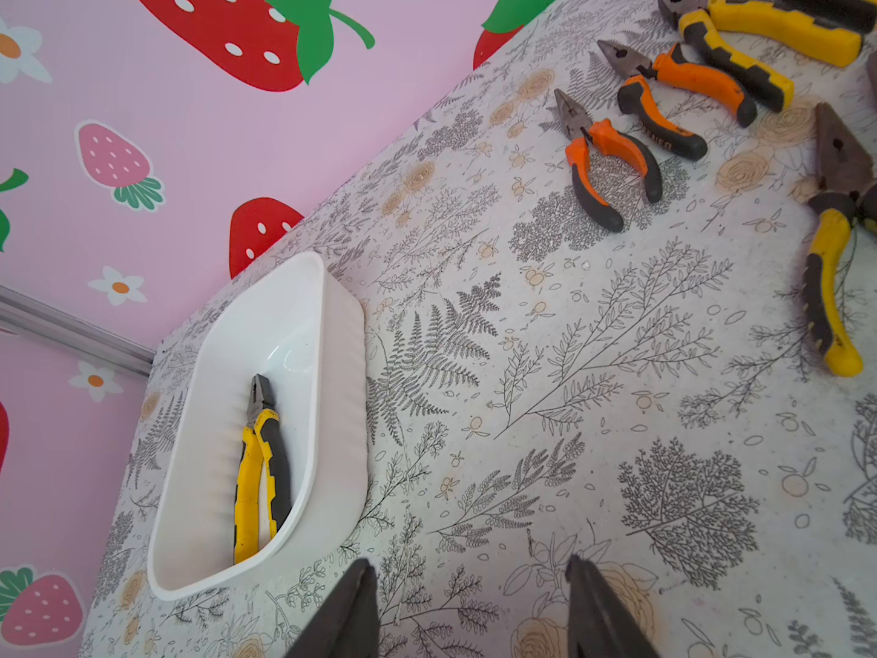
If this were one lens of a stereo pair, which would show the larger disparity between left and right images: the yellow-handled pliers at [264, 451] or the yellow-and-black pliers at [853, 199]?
the yellow-and-black pliers
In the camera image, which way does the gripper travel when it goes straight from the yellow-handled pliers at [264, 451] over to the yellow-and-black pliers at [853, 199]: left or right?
right
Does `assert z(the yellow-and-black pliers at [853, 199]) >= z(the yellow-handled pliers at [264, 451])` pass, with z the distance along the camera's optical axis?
no
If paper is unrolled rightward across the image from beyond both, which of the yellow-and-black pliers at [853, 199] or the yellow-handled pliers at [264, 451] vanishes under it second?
the yellow-and-black pliers
